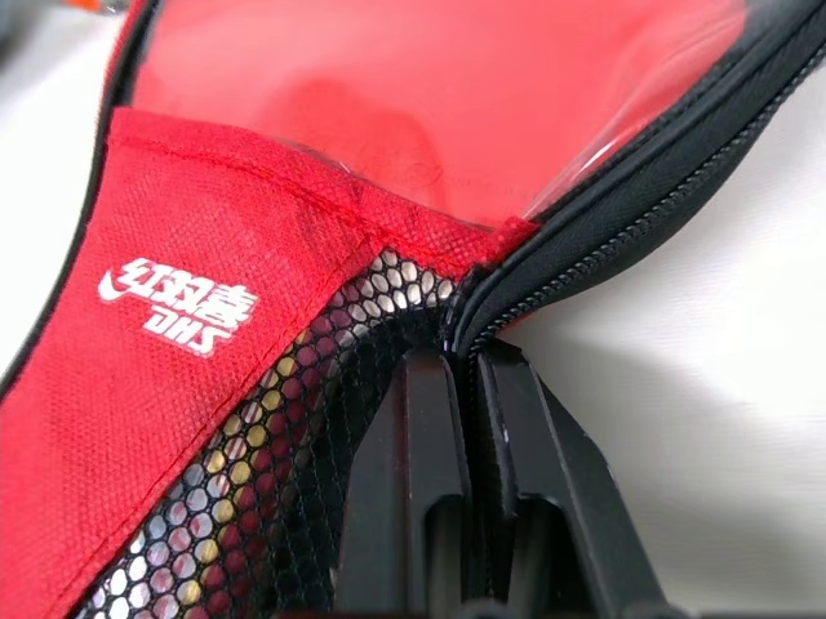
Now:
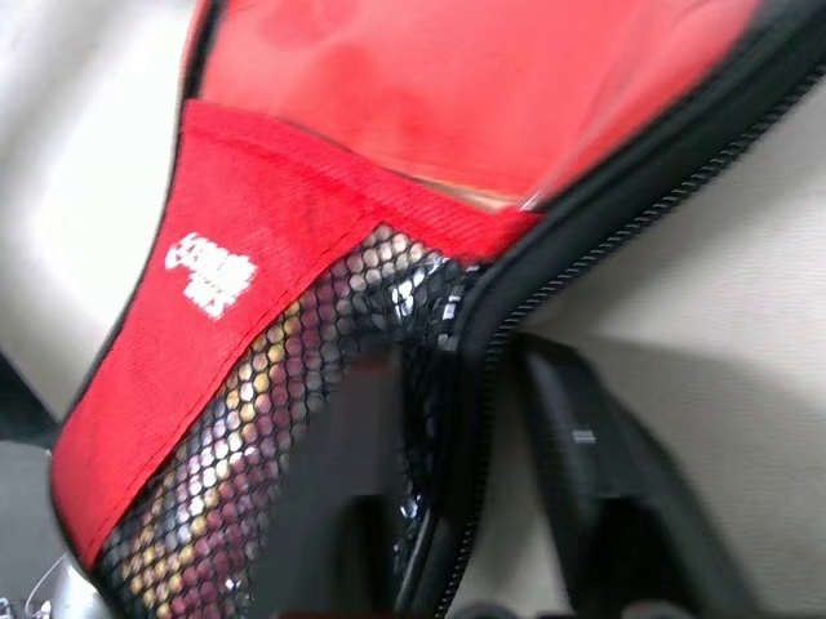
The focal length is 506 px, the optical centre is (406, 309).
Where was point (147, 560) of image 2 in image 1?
out of view
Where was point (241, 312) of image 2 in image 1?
moved
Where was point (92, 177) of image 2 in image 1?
out of view
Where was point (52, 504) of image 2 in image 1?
out of view
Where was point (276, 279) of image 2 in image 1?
moved
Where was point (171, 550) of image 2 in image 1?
out of view
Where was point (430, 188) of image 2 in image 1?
moved
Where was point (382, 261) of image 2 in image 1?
moved
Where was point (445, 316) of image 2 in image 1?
moved
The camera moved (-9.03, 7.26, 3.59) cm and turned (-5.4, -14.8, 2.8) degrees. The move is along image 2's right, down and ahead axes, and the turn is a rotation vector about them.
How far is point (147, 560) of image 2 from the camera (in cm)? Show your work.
In image 1: out of view, so can't triangulate
Estimated depth: about 11.0 cm
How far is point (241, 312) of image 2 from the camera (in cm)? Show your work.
In image 1: it moved, so can't triangulate
Estimated depth: about 10.9 cm
